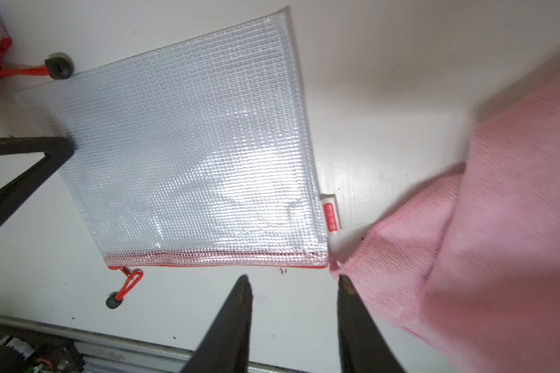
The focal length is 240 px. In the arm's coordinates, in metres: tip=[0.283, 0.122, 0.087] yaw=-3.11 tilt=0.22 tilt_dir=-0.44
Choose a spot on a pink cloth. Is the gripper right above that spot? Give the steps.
Pink cloth: pixel (501, 224)
Going straight down, the gripper lands at: (313, 192)
Gap right in the image ≈ 0.107 m
Gap up in the image ≈ 0.003 m
Image right, in the arm's axes = (cos(yaw), sin(yaw)) = (cos(-3.11), sin(-3.11)) = (-1.000, -0.032)
Image up, in the arm's axes = (-sin(yaw), cos(yaw)) = (0.032, -1.000)
Move = gap right * image right + gap up * image up = 0.107 * (-1.000, -0.032) + 0.003 * (0.032, -1.000) = (-0.107, -0.006) m
Target = tip + move = (0.283, 0.122) + (-0.107, -0.006) = (0.176, 0.116) m
Distance to move = sqrt((-0.107)^2 + (-0.006)^2) = 0.107 m
Lined up (within 0.02 m)? 0.107 >= 0.02, so no
